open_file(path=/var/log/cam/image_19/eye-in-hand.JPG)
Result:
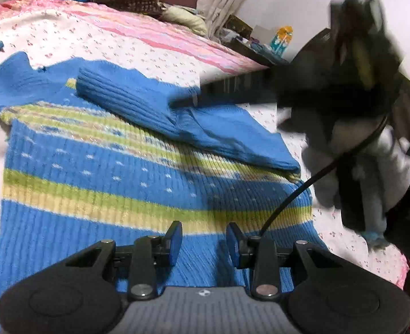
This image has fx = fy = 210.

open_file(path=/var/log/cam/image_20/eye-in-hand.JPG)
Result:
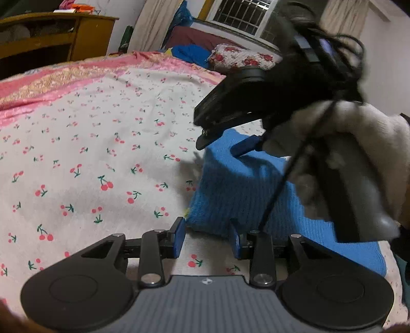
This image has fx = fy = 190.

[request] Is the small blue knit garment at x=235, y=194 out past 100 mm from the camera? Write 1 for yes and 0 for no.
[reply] 1
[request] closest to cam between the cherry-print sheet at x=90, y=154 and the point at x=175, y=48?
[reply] The cherry-print sheet at x=90, y=154
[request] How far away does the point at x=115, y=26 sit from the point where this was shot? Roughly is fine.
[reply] 1422 mm
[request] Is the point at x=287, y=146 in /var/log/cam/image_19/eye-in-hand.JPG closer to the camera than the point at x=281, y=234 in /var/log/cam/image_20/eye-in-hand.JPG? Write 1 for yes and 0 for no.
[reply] 0
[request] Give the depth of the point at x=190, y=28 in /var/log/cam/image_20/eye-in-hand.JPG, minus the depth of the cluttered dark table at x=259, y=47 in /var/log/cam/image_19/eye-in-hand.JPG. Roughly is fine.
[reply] 264 mm
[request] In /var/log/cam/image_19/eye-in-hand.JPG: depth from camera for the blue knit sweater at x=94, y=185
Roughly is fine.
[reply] 132 mm
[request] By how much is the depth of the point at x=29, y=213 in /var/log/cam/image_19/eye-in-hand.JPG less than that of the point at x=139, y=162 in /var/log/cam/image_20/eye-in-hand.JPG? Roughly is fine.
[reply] 103 mm
